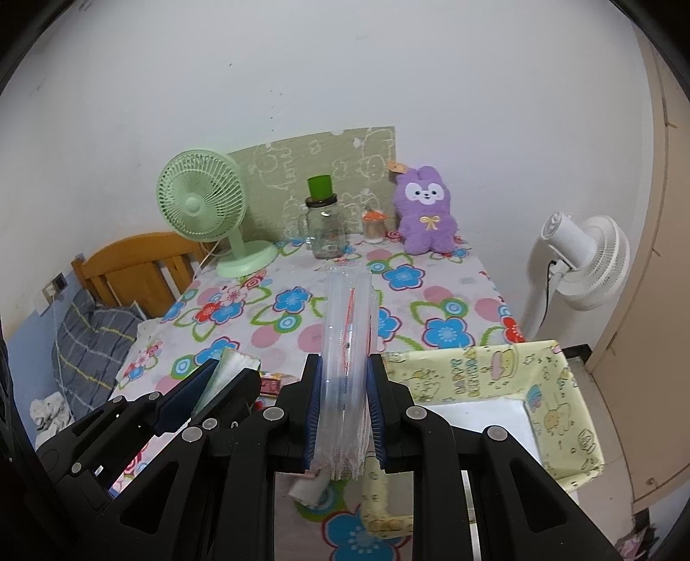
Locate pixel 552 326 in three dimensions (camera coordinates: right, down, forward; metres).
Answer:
(0.903, 0.131, 0.880)

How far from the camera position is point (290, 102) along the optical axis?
0.521m

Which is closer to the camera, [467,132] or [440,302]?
[440,302]

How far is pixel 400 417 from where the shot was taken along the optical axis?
77 mm

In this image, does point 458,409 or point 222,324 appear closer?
point 458,409

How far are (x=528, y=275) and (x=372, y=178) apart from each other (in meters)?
0.608

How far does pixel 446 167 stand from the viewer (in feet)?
1.936

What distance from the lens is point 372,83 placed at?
1.574 ft

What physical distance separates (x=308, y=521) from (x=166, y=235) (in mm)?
864

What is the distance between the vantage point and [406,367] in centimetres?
24.1

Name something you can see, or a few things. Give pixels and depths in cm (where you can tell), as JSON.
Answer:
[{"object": "white fan", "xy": [581, 258]}, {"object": "yellow patterned box", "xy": [556, 388], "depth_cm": 18.8}]

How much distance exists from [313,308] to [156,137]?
0.726 meters

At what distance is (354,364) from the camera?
4.63 inches

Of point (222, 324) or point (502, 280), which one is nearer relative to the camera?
point (222, 324)

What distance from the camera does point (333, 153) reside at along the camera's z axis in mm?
600

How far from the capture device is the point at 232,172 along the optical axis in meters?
0.451

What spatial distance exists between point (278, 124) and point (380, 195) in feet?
1.077

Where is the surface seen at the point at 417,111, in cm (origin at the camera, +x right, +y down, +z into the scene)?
(18.0, -44.6, 51.3)
